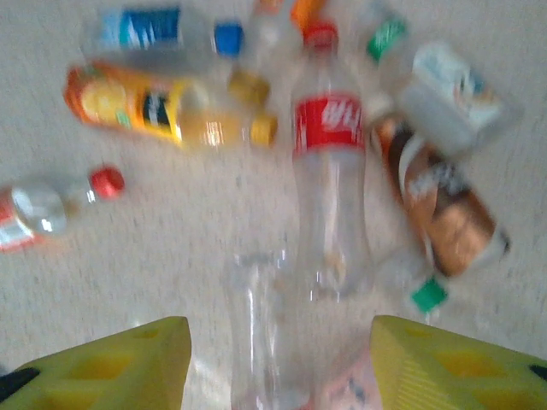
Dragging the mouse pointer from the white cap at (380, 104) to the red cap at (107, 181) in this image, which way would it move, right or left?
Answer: left
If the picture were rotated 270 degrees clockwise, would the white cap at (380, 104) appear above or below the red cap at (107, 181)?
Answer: above
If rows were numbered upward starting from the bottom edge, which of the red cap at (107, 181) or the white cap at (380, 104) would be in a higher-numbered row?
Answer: the white cap
